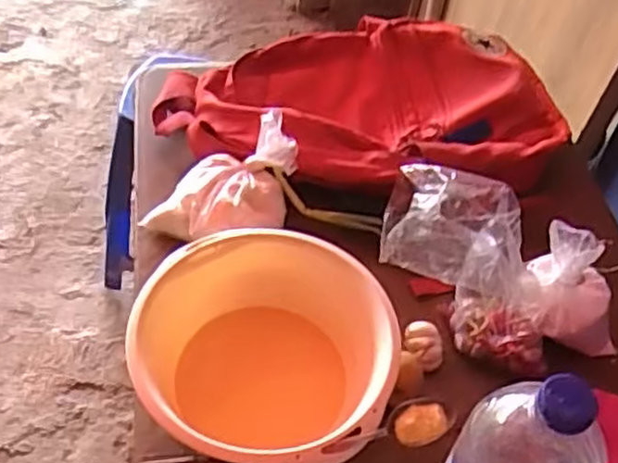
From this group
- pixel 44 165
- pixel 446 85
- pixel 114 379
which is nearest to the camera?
pixel 446 85

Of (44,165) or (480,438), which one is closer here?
(480,438)

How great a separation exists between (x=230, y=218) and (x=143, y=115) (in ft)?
0.782

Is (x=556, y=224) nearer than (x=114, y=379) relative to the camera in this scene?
Yes

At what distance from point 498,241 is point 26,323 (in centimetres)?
125.5

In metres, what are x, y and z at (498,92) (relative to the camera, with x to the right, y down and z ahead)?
(0.252, -0.186, 0.970)

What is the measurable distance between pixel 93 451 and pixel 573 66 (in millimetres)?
1190

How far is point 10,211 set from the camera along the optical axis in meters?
1.833

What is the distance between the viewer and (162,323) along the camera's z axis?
701mm

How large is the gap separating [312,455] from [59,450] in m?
1.024

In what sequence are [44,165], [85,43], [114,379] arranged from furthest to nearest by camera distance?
1. [85,43]
2. [44,165]
3. [114,379]

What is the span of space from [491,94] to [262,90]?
0.315 metres

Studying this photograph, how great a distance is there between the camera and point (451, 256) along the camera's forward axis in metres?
0.675

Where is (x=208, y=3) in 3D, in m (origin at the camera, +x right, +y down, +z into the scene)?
(-0.337, -0.768, 2.445)

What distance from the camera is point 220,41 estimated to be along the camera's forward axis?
2.463 metres

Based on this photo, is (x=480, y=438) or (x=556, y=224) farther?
(x=556, y=224)

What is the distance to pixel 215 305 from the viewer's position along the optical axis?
30.20 inches

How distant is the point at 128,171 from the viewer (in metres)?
1.441

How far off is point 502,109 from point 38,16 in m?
1.863

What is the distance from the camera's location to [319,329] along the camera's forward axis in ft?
2.546

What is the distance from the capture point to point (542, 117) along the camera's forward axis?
38.94 inches

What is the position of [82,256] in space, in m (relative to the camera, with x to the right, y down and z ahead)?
(-0.550, 0.060, 1.756)

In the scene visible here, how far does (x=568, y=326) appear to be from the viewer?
2.469 feet
